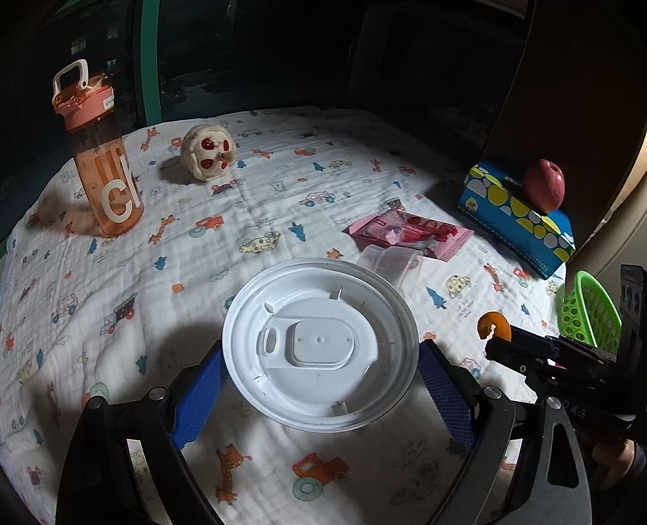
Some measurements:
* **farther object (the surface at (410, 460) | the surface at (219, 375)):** The surface at (410, 460)
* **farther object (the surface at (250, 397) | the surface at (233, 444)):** The surface at (233, 444)
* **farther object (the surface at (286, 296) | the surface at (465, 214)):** The surface at (465, 214)
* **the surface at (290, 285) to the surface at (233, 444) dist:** 12.9 centimetres
